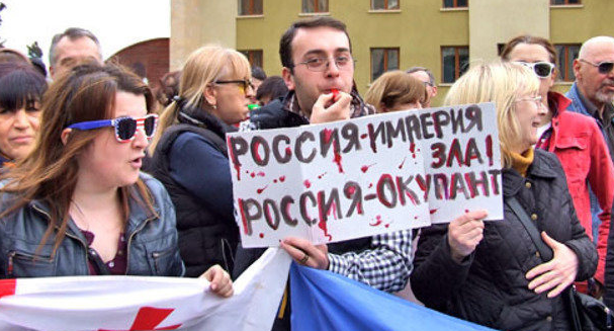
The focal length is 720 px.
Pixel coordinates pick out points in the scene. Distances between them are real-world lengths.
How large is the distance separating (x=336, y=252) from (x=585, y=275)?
1028 millimetres

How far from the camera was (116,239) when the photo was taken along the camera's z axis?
2.62 meters

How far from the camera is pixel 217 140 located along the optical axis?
3.45 meters

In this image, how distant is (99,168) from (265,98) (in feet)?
14.8

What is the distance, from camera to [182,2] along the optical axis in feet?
88.6

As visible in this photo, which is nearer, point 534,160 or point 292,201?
point 292,201

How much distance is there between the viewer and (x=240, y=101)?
393cm

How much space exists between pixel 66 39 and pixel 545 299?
12.5 ft

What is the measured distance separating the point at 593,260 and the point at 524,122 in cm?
63

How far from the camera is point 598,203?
4.25 m

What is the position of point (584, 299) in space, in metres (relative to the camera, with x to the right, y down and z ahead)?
(1.13, 0.54, 2.92)

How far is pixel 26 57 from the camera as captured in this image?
4.33 meters

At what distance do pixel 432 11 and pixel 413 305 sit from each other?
25.1 metres

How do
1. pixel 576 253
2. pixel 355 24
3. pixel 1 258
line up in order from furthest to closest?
pixel 355 24 → pixel 576 253 → pixel 1 258

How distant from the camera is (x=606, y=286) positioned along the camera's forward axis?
3.09 meters

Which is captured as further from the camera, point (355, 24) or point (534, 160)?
point (355, 24)

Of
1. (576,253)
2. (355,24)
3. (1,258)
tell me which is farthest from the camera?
(355,24)

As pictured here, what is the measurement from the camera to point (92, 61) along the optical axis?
2919 mm

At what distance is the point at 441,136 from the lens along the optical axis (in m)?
2.69

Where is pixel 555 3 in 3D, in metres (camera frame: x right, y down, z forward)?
(9.11, -5.92, 26.29)

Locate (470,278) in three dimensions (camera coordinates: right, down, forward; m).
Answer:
(0.66, 0.46, 2.89)

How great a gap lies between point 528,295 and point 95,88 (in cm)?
182

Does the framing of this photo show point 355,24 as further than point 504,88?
Yes
